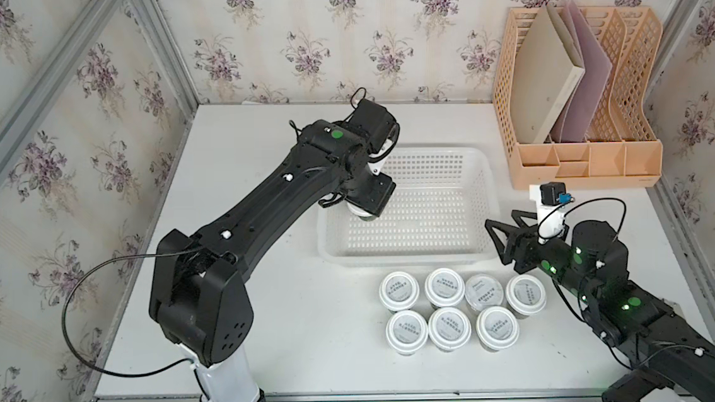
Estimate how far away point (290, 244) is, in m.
0.97
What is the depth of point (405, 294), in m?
0.83
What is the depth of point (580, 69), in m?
0.88
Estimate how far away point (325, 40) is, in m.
1.13
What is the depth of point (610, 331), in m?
0.59
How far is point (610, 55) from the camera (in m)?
1.08
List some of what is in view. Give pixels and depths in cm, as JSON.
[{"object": "peach plastic file organizer", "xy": [570, 84], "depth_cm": 90.1}, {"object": "beige folder", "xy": [548, 53], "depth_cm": 95.9}, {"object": "purple folder", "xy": [573, 120], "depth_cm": 105.4}]
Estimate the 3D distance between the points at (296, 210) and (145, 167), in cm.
68.6
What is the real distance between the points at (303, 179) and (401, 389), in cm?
47.2
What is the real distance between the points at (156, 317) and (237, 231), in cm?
12.6
